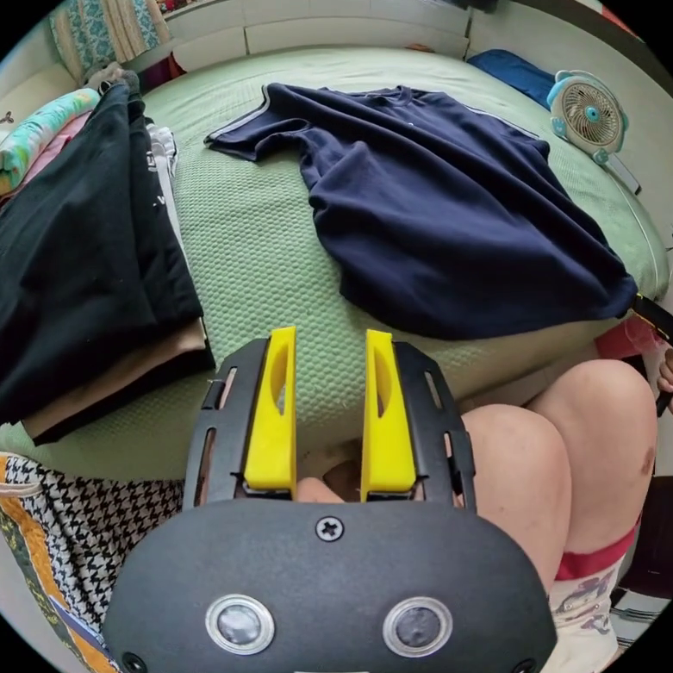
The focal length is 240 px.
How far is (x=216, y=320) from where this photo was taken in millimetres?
252

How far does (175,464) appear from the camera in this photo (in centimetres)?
23.7

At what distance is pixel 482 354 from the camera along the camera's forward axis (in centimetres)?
25.2

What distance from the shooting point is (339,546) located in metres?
0.042

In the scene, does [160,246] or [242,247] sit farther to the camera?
[242,247]

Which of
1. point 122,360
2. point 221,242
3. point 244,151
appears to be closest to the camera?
point 122,360

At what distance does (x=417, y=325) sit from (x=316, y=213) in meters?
0.175

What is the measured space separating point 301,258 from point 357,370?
142 mm

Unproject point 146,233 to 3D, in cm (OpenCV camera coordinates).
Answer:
(-18.2, -10.1, 17.8)

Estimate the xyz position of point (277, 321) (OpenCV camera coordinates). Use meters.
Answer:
(-0.063, -0.016, 0.256)

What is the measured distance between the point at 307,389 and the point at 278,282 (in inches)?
4.86

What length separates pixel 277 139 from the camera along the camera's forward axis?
30.7 centimetres

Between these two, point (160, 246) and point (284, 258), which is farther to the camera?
point (284, 258)

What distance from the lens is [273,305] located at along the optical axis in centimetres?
25.9

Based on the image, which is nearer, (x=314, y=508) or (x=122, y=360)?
(x=314, y=508)

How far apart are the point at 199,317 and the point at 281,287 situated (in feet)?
0.310

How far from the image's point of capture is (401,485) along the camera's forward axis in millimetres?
62

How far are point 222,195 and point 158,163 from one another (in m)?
0.103

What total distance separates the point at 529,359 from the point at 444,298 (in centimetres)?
17.4

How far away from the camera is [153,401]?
221mm

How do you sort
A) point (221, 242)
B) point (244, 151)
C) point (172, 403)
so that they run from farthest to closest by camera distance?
1. point (244, 151)
2. point (221, 242)
3. point (172, 403)

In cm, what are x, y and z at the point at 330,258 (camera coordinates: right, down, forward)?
(-0.7, -9.0, 27.3)

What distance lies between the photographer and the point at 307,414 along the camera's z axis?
9.04 inches
